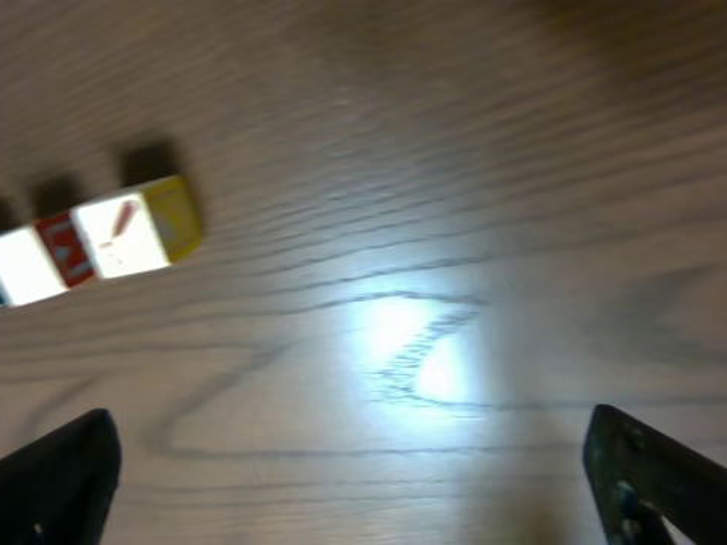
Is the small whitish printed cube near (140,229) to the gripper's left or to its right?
left
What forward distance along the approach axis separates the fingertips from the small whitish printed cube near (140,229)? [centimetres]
9.7
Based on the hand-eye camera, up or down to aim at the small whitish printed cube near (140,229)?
up
